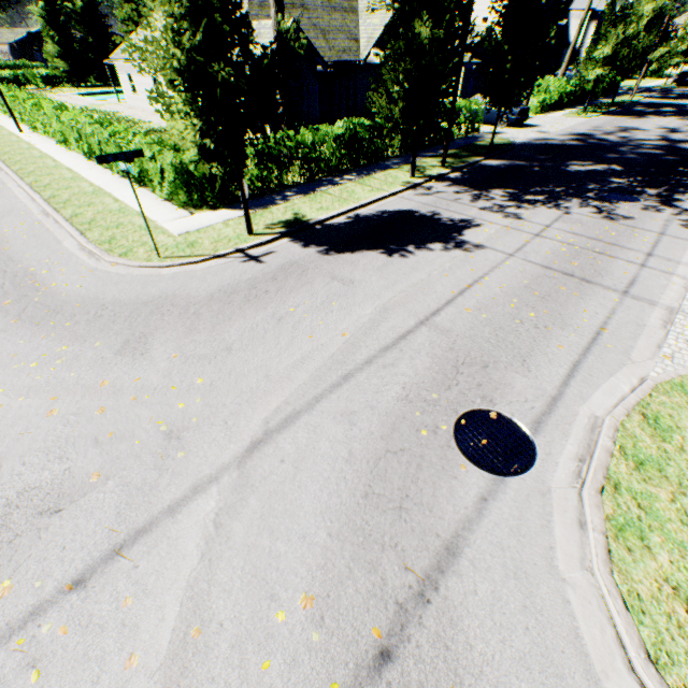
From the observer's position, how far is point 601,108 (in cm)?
2991

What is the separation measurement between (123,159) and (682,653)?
11386 millimetres

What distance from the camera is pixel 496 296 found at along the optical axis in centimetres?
781

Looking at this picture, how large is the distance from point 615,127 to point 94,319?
32281 millimetres

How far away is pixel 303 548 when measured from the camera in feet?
12.8

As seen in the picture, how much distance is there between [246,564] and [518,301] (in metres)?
7.13

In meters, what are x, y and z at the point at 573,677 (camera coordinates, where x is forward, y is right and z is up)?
(3.10, 2.07, -3.01)

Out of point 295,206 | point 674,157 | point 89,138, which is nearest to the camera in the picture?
point 295,206

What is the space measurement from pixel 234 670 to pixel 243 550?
0.99 m

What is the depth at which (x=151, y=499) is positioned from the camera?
4332 mm

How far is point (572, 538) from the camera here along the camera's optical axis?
3.98 metres

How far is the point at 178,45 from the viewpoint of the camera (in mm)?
6746

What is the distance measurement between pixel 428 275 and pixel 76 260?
9250mm

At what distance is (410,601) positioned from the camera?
3.53 m

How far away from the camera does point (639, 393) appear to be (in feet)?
18.1

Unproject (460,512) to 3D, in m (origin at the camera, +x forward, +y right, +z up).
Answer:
(4.20, 1.42, -2.05)

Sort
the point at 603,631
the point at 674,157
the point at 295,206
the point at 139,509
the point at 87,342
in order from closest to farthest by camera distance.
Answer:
the point at 603,631, the point at 139,509, the point at 87,342, the point at 295,206, the point at 674,157

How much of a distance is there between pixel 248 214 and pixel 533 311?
7.75 meters

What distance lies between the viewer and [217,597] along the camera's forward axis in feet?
11.7

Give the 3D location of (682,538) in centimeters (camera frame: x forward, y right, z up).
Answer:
(390, 384, -220)

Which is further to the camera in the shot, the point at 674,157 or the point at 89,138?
the point at 674,157

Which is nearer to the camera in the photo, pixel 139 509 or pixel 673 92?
pixel 139 509

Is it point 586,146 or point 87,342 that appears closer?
point 87,342
